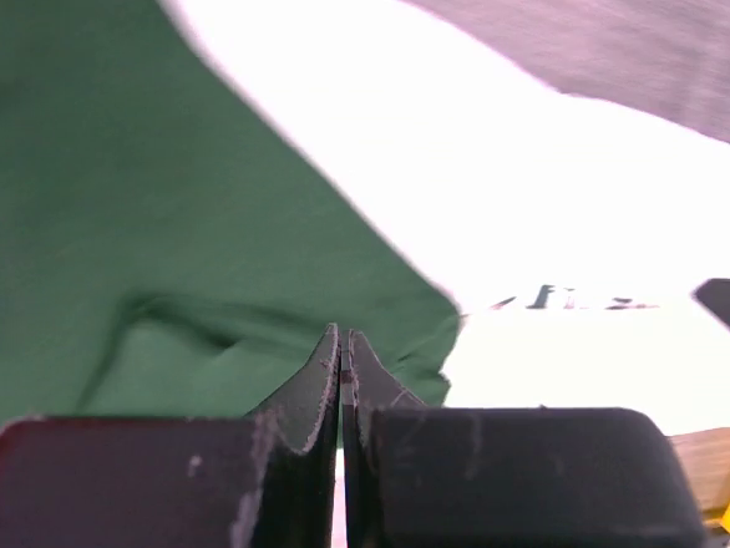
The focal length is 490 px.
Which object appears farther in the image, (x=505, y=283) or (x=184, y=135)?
(x=505, y=283)

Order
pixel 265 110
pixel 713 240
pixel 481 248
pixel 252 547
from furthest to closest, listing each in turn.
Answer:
pixel 713 240, pixel 481 248, pixel 265 110, pixel 252 547

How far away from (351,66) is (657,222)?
0.235 metres

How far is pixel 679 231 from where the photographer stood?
1.114 feet

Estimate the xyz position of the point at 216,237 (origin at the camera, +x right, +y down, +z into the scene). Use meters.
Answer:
(-0.068, -0.017, 0.220)

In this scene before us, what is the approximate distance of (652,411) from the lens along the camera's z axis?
40.1cm

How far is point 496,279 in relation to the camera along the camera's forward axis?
28.9 cm

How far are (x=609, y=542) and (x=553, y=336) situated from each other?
12.52 inches

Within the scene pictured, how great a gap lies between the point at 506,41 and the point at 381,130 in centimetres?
7.9

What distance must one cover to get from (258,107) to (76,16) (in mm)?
72

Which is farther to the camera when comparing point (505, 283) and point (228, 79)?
point (505, 283)

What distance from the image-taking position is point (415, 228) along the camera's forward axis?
0.841 feet

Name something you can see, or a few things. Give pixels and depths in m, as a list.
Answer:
- green cloth [143,227]: 0.207 m

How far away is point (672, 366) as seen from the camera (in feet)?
1.281

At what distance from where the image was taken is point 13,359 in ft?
0.669

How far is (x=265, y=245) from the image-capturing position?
0.230m

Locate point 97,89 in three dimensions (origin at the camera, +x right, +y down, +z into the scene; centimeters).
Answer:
(-10.2, -7.1, 18.4)

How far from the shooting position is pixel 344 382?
0.101 metres
